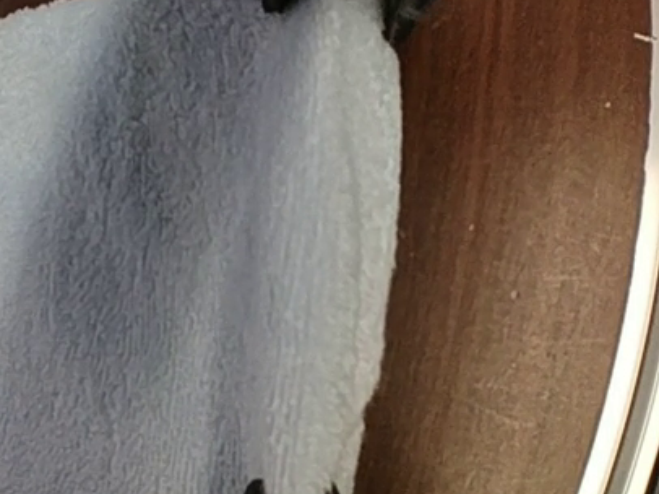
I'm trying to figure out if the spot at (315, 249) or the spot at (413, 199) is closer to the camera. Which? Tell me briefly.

Should be the spot at (315, 249).

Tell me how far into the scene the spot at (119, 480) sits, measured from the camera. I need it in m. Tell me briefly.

About 0.131 m from the camera.

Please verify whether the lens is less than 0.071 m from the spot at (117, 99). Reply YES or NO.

NO

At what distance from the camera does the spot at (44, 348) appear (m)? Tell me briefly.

Around 0.140 m.

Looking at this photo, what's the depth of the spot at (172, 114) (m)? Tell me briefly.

Roughly 0.145 m.

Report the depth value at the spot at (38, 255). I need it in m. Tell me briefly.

Roughly 0.144 m.

